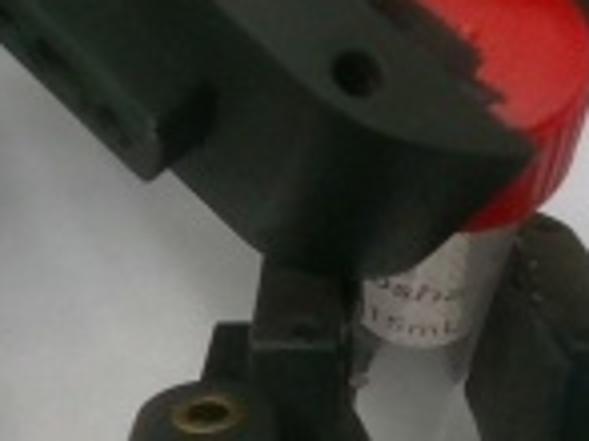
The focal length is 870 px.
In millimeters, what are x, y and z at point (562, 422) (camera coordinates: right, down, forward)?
(23, 17, 73)

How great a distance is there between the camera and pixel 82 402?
22.3 centimetres

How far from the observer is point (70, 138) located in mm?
278

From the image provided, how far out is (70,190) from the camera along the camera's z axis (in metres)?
0.266

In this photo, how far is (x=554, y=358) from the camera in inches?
2.89

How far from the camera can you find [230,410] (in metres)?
0.071

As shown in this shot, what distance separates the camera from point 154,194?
264 mm

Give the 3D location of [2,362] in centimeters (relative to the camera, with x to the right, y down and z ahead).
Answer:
(-7.6, 3.7, 23.1)

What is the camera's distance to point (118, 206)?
0.261 m

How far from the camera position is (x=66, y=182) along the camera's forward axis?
267mm

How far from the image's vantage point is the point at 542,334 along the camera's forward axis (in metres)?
0.076
